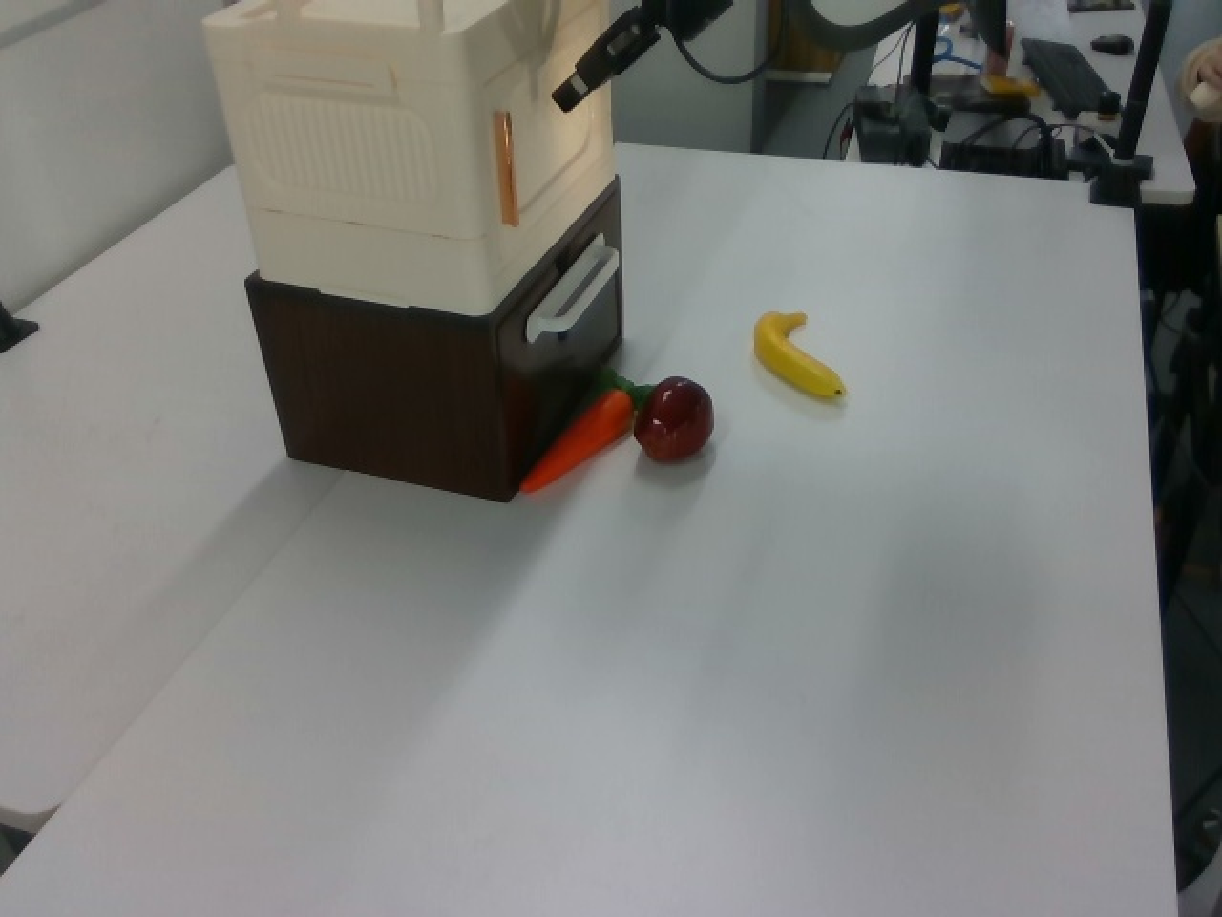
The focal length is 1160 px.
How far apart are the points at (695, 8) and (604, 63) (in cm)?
8.8
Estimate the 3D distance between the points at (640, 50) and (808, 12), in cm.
19.9
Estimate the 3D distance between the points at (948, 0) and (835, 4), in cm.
7.9
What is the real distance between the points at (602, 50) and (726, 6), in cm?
11.3
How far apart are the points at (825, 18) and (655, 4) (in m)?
0.180
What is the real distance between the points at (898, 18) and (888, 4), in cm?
1.4
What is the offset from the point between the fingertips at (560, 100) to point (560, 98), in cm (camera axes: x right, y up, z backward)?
0.1, -0.3, 1.5
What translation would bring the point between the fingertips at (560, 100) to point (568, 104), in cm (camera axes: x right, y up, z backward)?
0.8, -0.8, 1.5
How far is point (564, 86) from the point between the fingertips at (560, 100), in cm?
2.3
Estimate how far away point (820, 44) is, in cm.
86.9
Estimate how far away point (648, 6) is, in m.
0.966
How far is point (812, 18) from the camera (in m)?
0.847
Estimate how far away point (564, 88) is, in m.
1.045
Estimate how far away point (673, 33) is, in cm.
97.8
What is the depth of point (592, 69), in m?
0.999
